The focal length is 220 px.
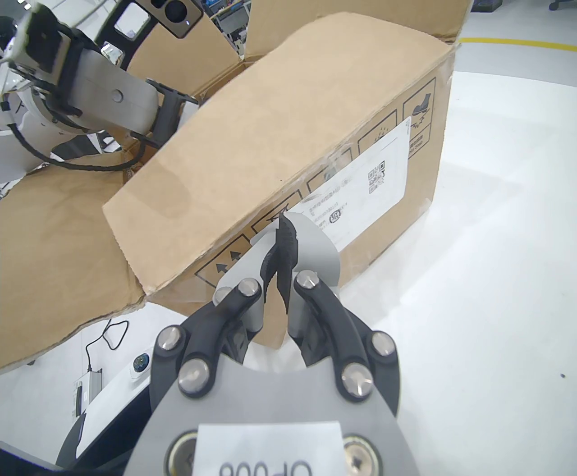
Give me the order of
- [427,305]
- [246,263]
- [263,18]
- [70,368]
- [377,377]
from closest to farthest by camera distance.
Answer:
[377,377]
[246,263]
[427,305]
[263,18]
[70,368]

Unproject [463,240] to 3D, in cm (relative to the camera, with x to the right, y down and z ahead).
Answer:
(18.2, 1.2, 20.4)

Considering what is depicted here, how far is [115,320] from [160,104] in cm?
151.1

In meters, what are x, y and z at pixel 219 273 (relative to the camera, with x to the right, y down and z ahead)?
(-0.038, 0.027, 0.132)

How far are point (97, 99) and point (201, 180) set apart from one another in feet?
0.288

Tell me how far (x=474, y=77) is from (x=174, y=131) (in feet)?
1.558

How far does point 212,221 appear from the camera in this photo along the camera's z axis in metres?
0.122

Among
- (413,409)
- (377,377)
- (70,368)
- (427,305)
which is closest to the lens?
(377,377)

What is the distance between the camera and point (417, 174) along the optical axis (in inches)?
7.05

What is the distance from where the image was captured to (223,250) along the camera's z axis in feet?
0.404

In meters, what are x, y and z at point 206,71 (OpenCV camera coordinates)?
(-0.108, -0.229, 0.307)

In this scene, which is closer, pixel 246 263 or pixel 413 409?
pixel 246 263

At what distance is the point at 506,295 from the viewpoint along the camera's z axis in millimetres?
166

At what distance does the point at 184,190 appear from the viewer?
0.137 m

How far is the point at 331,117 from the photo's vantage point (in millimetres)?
117

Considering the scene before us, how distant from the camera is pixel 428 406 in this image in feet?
0.489

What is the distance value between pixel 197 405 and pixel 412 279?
0.703 ft

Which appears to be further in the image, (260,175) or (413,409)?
(413,409)

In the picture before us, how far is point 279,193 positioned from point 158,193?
3.37 inches

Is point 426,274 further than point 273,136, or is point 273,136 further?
point 426,274

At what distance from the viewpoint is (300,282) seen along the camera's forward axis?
0.278 feet

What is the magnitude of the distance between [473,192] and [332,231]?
193mm

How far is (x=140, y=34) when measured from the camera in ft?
0.585
